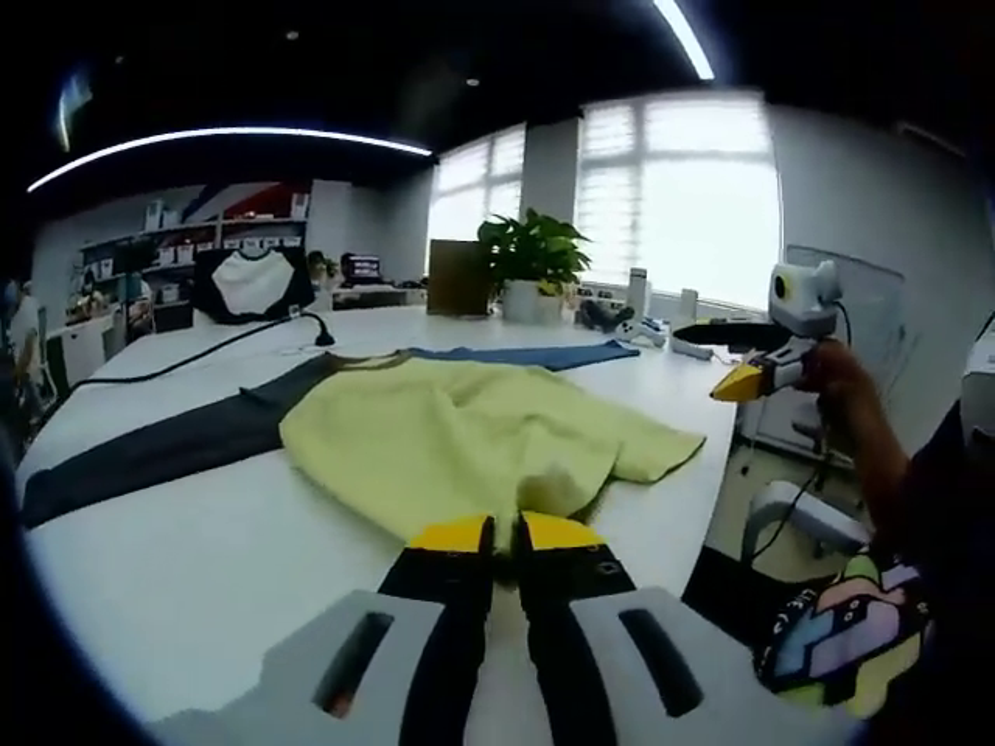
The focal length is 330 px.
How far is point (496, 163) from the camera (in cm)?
317.2
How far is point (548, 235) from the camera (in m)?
0.947
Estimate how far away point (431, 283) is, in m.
1.037
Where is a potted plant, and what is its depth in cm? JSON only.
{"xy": [537, 257], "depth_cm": 96.0}
